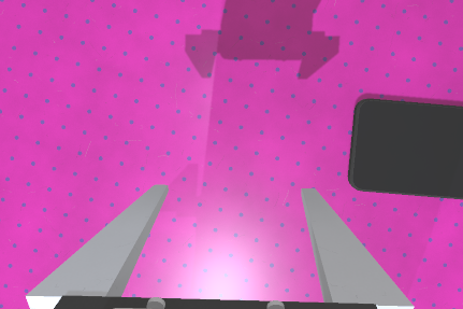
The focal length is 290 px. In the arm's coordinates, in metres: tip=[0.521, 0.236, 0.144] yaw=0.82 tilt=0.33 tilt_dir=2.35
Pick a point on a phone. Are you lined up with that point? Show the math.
Phone: at (439, 151)
Going straight down, the gripper lands at: (240, 158)
Error right in the image ≈ 0.165 m
Error up in the image ≈ 0.011 m
Image right, in the arm's axes = (cos(yaw), sin(yaw)) = (cos(0.82), sin(0.82)) = (0.682, 0.731)
Image up, in the arm's axes = (-sin(yaw), cos(yaw)) = (-0.731, 0.682)
Move = error right × image right + error up × image up = 0.165 × (0.682, 0.731) + 0.011 × (-0.731, 0.682) = (0.104, 0.128) m
New position = tip + move = (0.521, 0.236) + (0.104, 0.128) = (0.625, 0.364) m
Length of the move = √(0.104² + 0.128²) = 0.165 m
Lined up (within 0.02 m)? 0.165 ≥ 0.02, so no
